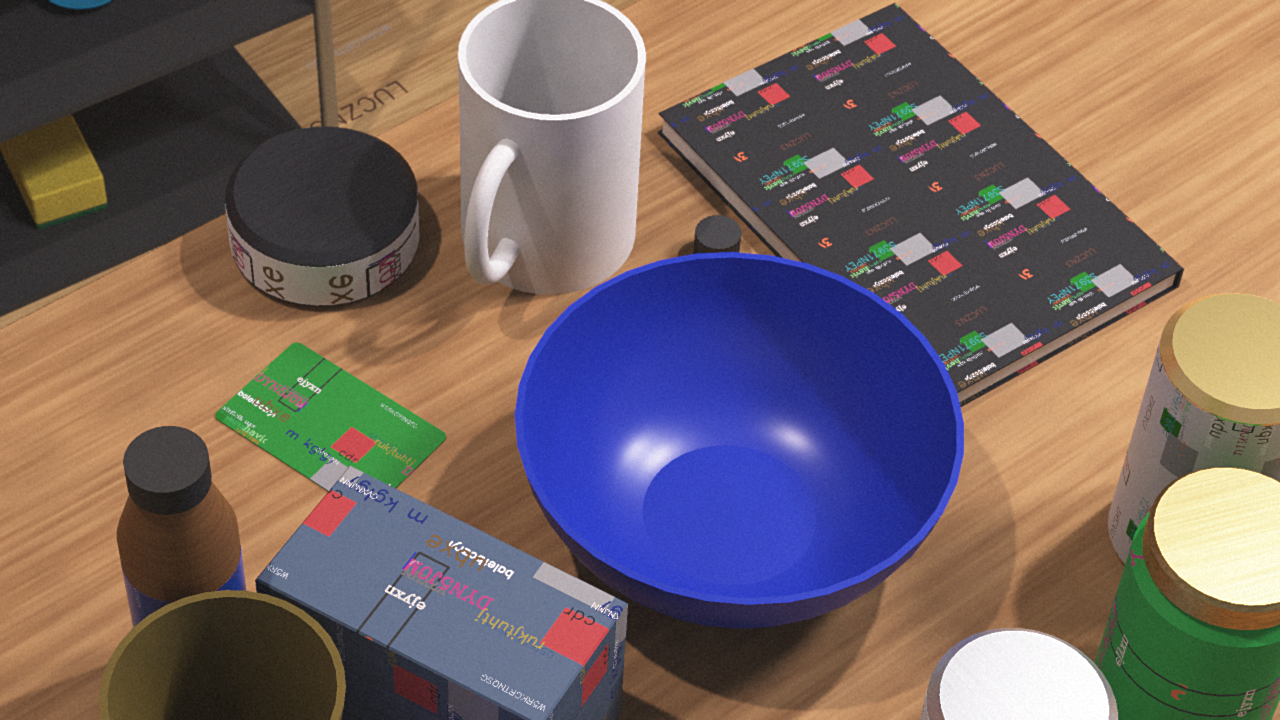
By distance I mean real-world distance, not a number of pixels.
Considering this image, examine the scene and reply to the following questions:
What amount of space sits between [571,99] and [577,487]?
200mm

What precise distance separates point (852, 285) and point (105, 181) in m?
1.339

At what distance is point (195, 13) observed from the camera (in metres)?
2.173

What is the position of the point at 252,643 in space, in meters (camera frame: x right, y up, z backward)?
(-0.143, -0.104, -0.970)

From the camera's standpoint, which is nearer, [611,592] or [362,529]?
[362,529]

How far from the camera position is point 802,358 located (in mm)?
1120

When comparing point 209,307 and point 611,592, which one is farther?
point 209,307

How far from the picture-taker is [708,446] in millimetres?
1119

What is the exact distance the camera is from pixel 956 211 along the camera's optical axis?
1.201 meters

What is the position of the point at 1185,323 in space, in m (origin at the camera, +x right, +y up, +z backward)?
(0.211, 0.014, -1.018)

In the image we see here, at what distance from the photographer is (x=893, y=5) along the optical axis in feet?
4.227

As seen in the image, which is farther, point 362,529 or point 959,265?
point 959,265

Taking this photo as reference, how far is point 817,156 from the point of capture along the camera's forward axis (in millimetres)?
1220

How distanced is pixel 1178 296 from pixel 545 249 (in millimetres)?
288

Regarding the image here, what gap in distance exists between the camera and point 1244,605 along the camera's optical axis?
3.096ft

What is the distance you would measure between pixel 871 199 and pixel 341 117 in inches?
48.97

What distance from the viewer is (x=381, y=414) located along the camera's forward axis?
112.7 cm
